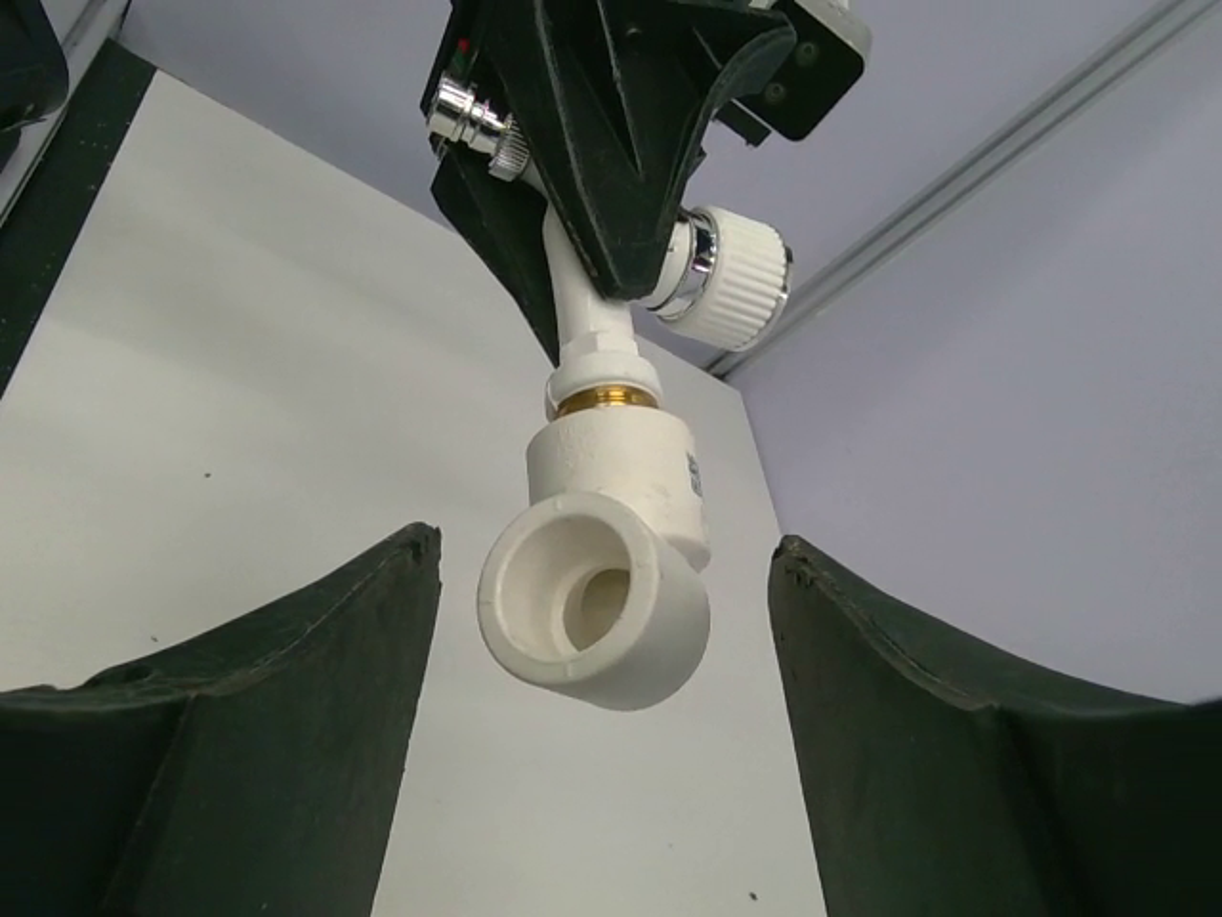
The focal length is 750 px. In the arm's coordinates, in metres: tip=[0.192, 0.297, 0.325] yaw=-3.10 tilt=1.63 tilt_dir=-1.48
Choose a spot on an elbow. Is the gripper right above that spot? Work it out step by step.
Elbow: at (596, 574)
Where the gripper would land: (600, 547)
Gap right in the image ≈ -0.001 m
Gap up in the image ≈ -0.008 m
Image right, in the arm's axes = (cos(yaw), sin(yaw)) = (cos(-3.10), sin(-3.10)) = (-0.999, -0.042)
Image up, in the arm's axes = (-sin(yaw), cos(yaw)) = (0.042, -0.999)
Move = gap right * image right + gap up * image up = -0.001 * (-0.999, -0.042) + (-0.008) * (0.042, -0.999) = (0.001, 0.008) m
Target = tip + move = (0.192, 0.297) + (0.001, 0.008) = (0.193, 0.305) m
Length of the move = sqrt(0.001^2 + 0.008^2) = 0.008 m
Lined up (within 0.02 m)? 0.008 < 0.02, so yes
